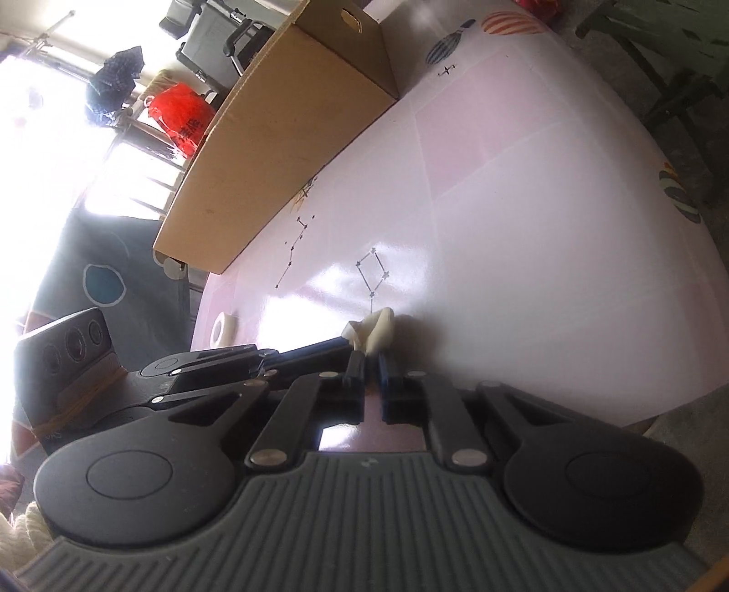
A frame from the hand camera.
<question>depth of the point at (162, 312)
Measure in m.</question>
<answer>1.40 m.</answer>
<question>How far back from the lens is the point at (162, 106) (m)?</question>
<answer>1.23 m.</answer>
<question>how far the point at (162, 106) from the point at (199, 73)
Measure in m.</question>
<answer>0.63 m.</answer>
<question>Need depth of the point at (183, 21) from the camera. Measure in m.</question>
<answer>1.37 m.</answer>
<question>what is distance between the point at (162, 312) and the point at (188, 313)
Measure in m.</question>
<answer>0.14 m.</answer>
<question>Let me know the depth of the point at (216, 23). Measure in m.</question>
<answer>1.30 m.</answer>
